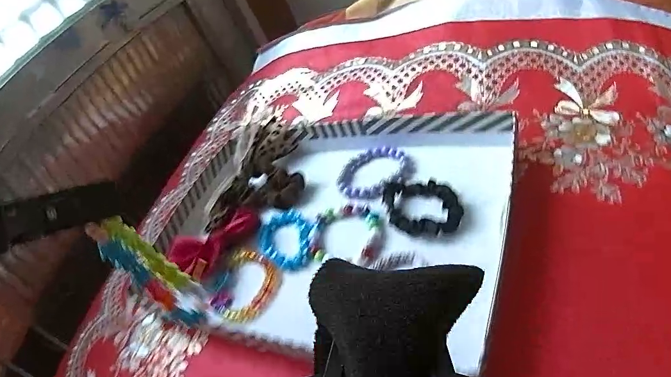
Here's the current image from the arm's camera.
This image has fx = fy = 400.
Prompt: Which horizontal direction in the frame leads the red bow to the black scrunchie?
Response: right

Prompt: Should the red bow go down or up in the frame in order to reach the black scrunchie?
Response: up

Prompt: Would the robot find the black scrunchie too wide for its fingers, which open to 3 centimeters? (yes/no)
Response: yes

